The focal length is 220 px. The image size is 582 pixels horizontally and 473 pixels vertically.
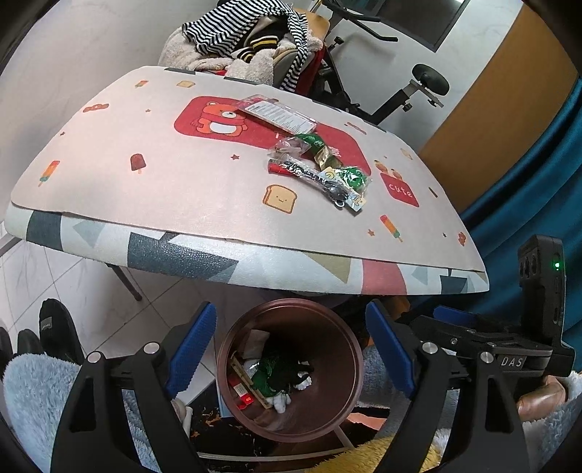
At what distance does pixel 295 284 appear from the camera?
23.8cm

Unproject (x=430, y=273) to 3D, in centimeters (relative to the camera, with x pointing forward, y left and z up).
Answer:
(32.0, -23.7, -5.2)

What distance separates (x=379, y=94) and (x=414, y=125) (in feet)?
0.943

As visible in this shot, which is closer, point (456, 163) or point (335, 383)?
point (335, 383)

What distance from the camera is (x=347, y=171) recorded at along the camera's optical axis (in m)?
0.337

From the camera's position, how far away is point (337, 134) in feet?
1.533

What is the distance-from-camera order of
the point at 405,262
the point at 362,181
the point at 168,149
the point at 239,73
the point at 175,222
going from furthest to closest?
the point at 239,73 → the point at 362,181 → the point at 405,262 → the point at 168,149 → the point at 175,222

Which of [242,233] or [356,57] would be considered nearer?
[242,233]

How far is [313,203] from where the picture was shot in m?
0.300

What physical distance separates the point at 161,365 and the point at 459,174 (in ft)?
3.018

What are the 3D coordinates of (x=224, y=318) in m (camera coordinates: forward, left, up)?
(0.644, 0.199, -0.235)

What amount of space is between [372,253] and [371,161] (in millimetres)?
259

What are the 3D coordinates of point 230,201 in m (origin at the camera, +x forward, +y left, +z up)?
(0.252, 0.069, 0.047)

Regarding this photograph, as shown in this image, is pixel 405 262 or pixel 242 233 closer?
pixel 242 233

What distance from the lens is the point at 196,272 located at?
204 mm

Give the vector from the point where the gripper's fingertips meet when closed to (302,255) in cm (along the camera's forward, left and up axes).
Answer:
(11.9, -1.5, 2.0)

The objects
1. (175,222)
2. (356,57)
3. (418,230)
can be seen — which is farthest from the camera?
(356,57)

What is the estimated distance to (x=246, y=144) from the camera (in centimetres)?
32.3

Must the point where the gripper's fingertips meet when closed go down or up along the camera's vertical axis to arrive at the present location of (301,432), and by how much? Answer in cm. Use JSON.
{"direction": "down", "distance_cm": 27.7}

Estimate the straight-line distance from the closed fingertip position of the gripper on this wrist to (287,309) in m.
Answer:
0.286

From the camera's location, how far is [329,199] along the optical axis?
31.6cm

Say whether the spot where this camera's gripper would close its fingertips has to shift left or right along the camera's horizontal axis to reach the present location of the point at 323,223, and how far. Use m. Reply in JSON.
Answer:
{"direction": "right", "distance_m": 0.045}

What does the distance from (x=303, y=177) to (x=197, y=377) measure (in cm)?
59.2

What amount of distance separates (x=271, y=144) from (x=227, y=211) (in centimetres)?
16.9

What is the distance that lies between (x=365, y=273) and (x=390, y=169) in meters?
0.316

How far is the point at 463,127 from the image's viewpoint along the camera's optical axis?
0.521 meters

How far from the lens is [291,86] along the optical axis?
715 millimetres
